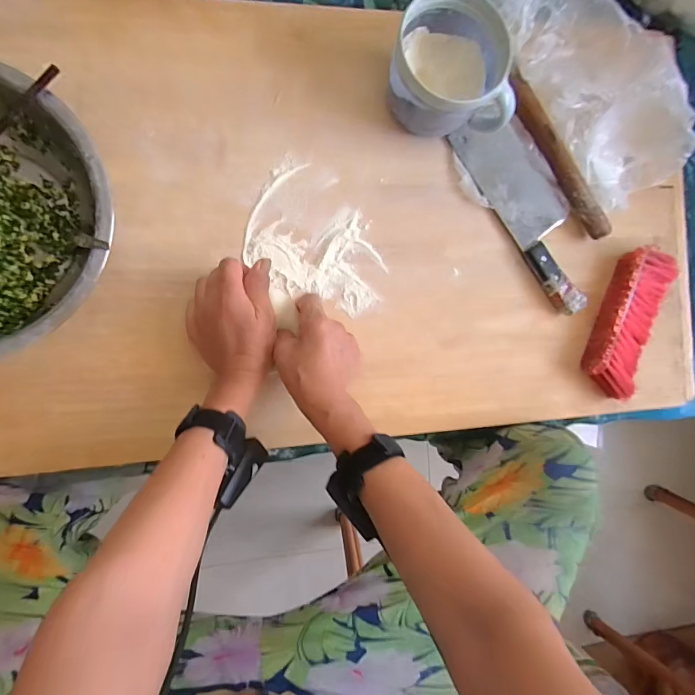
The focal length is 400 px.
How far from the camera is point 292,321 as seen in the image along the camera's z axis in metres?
0.428

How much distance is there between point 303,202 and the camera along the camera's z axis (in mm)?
470

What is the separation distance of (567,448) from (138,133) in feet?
1.887

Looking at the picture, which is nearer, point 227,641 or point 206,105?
point 227,641

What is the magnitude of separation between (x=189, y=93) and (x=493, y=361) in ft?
1.550

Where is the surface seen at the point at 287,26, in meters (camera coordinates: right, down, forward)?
(-0.070, -0.371, 0.466)

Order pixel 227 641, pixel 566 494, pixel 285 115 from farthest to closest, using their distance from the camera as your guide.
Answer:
1. pixel 285 115
2. pixel 566 494
3. pixel 227 641

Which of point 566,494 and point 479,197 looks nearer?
point 566,494

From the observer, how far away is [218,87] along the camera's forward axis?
0.454 meters

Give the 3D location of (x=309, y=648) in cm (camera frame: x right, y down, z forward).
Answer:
(-3.4, 27.1, 36.3)

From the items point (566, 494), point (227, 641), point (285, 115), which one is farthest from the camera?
point (285, 115)

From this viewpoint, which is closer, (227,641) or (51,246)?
(227,641)

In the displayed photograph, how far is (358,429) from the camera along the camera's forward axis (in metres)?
0.355

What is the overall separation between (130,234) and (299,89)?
0.254 m

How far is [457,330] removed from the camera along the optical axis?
0.500m

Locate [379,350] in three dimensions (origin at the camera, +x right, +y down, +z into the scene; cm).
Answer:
(3.8, 0.4, 48.2)

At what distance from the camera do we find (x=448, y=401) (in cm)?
49.2

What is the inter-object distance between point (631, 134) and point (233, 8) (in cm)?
50.9

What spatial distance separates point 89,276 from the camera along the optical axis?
373 millimetres

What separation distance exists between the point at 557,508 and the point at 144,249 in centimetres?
51.0

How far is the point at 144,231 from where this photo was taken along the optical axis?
0.434 metres

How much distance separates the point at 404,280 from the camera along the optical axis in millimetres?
491

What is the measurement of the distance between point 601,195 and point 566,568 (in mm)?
438
